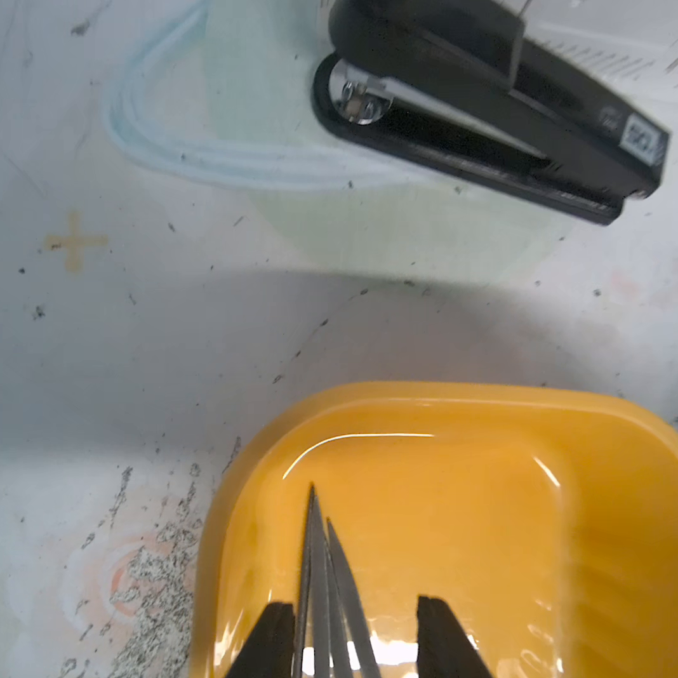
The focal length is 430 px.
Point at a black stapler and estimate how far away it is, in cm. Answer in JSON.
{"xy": [438, 87], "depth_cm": 15.4}
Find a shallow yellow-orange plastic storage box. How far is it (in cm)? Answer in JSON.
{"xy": [535, 505], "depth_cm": 19.2}
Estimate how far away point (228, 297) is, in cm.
18.3
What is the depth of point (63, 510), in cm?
17.0
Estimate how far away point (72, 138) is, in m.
0.178
